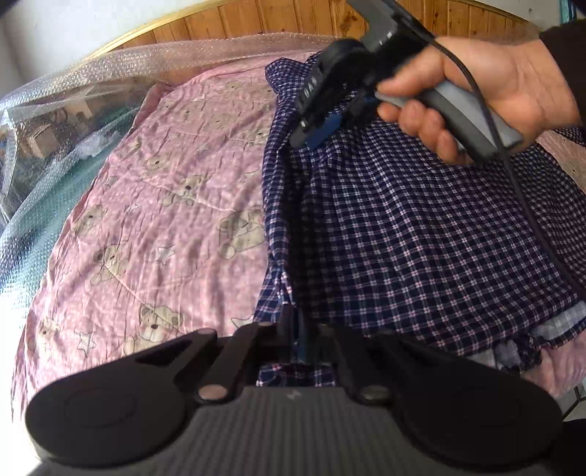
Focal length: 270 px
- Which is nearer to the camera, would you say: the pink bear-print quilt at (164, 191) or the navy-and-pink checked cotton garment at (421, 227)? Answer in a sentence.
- Of the pink bear-print quilt at (164, 191) and the navy-and-pink checked cotton garment at (421, 227), the shallower in depth is the navy-and-pink checked cotton garment.
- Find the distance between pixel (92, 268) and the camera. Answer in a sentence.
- Pixel (92, 268) is at a depth of 25.6 cm.
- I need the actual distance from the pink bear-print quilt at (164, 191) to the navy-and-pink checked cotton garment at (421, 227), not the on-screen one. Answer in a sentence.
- The direct distance between the pink bear-print quilt at (164, 191) and the navy-and-pink checked cotton garment at (421, 227) works out to 29.8 cm.
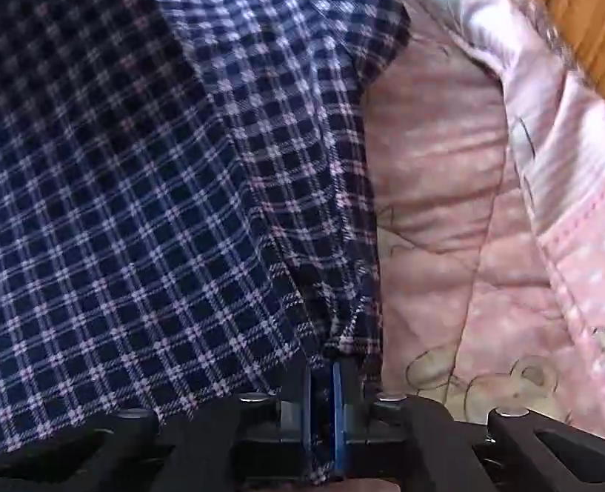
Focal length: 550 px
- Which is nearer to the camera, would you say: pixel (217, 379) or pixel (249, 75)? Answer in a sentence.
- Of pixel (217, 379) and pixel (249, 75), the shallower in depth is pixel (217, 379).
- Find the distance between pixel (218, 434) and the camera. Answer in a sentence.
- Pixel (218, 434) is at a depth of 8.5 cm.
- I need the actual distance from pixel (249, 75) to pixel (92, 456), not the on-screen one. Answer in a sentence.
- The direct distance between pixel (249, 75) and pixel (92, 456) works out to 17.6 cm.
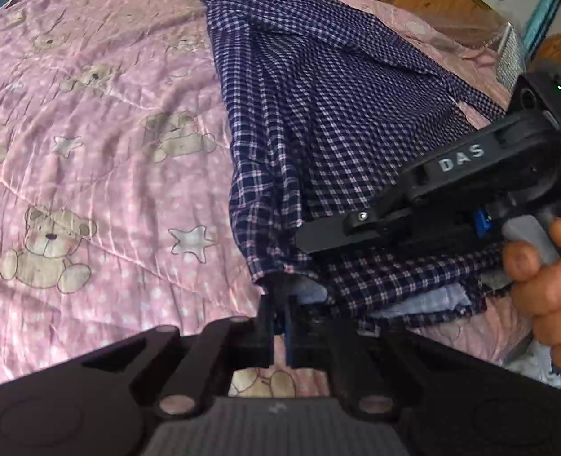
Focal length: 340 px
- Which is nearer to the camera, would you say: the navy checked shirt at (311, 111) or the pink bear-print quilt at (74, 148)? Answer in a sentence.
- Of the navy checked shirt at (311, 111) and the pink bear-print quilt at (74, 148), the shallower in depth is the pink bear-print quilt.
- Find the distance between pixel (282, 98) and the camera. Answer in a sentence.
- Pixel (282, 98) is at a depth of 30.1 cm.
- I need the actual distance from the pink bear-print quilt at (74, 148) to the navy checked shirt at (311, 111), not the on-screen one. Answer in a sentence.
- The direct distance between the pink bear-print quilt at (74, 148) and the navy checked shirt at (311, 111) works out to 21.8 cm.
